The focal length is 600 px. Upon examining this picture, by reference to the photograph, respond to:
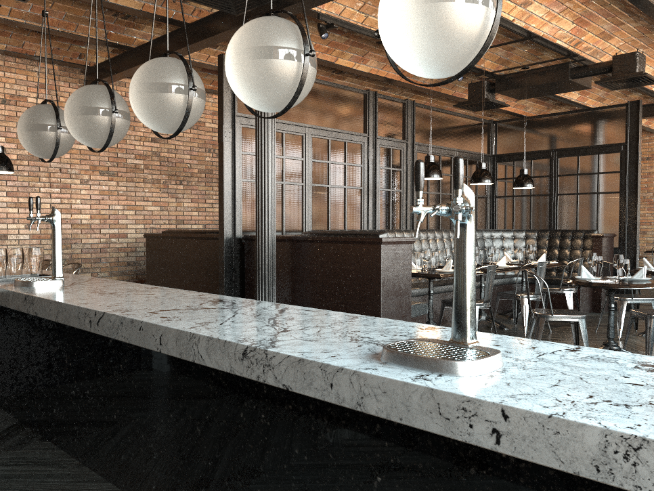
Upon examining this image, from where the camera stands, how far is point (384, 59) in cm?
860

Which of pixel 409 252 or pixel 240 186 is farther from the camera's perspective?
pixel 240 186

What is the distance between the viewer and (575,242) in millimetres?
9071

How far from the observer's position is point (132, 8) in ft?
20.2

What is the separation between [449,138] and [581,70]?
86.6 inches

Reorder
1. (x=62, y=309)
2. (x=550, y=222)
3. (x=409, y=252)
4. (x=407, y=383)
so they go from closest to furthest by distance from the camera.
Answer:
1. (x=407, y=383)
2. (x=62, y=309)
3. (x=409, y=252)
4. (x=550, y=222)

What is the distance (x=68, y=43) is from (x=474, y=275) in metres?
7.82

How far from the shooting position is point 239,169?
6.61m

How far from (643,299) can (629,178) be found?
9.34 ft

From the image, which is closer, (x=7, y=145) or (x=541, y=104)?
(x=7, y=145)

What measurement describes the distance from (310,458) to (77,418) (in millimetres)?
1820

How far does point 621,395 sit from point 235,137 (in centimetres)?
572

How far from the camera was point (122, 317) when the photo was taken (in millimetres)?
2347

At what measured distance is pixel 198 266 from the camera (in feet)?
23.6

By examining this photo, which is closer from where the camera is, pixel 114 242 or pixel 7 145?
pixel 7 145

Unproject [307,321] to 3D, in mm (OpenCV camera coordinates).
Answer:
(-75, 283, 2235)

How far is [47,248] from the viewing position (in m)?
8.40

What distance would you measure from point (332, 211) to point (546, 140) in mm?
4251

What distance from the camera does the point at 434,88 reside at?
9.89m

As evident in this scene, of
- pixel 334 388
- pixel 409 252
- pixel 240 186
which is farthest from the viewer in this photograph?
pixel 240 186

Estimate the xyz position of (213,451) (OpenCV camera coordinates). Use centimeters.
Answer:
(-43, 78, 228)

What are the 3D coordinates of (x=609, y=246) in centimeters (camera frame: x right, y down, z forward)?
(417, 2, 889)

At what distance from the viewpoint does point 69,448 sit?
3.26 m
